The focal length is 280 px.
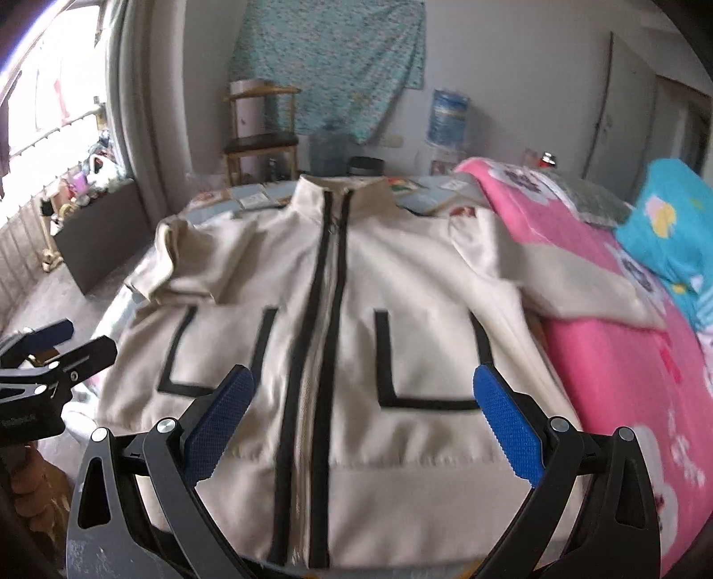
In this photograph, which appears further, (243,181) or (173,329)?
(243,181)

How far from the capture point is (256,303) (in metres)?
0.314

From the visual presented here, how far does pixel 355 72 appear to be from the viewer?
1430mm

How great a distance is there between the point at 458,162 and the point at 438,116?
35.0 centimetres

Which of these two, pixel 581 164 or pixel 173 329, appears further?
pixel 581 164

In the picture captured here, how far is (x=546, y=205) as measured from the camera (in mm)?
559

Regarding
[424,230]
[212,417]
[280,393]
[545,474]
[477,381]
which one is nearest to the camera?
[545,474]

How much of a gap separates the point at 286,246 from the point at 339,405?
0.889 ft

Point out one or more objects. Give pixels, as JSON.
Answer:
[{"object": "blue pillow", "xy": [673, 214]}, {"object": "water bottle", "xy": [448, 118]}, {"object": "pink blanket", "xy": [624, 356]}]

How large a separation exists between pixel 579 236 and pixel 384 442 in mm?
603

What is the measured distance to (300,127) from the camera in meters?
1.704

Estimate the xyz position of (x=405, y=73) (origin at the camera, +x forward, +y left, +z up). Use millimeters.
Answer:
(1415, -293, 1490)

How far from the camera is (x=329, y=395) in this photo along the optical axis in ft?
0.751

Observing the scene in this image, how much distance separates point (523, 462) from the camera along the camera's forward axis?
0.198 ft

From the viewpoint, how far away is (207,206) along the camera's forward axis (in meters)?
0.532

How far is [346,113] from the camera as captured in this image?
163.7 cm

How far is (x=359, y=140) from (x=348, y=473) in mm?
1988

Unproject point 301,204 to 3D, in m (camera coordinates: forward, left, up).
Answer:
(0.472, 0.110, 0.159)
